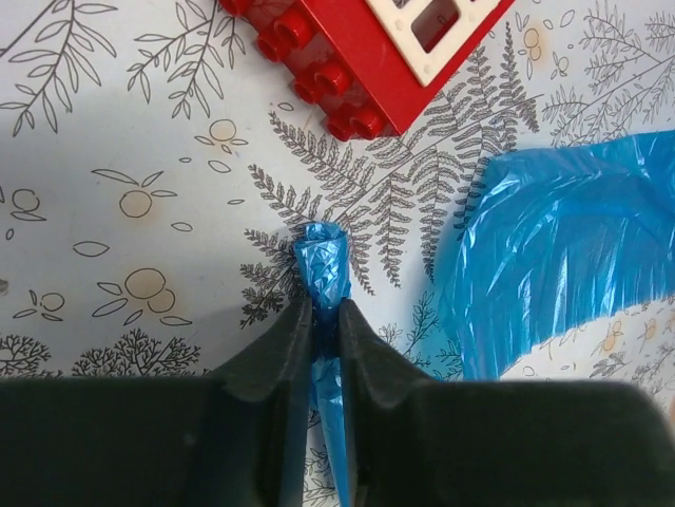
[request] Compare the depth of the surface at (x=359, y=263) and the surface at (x=309, y=341); which is closer to the camera? Answer in a sentence.
[reply] The surface at (x=359, y=263) and the surface at (x=309, y=341) differ in depth, and the closer of them is the surface at (x=309, y=341).
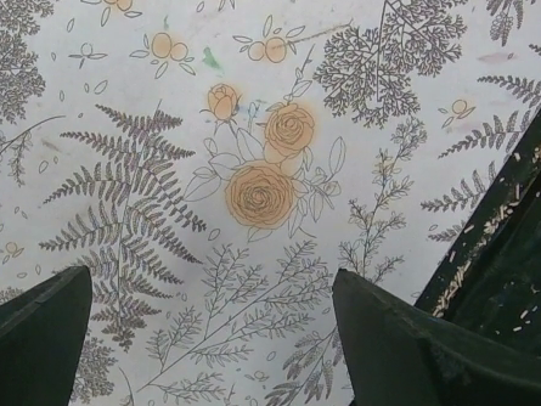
[request] Compare the depth of the surface at (x=506, y=361) and the surface at (x=401, y=136); which is closer to the camera? Answer in a sentence.
[reply] The surface at (x=506, y=361) and the surface at (x=401, y=136) differ in depth, and the closer of them is the surface at (x=506, y=361).
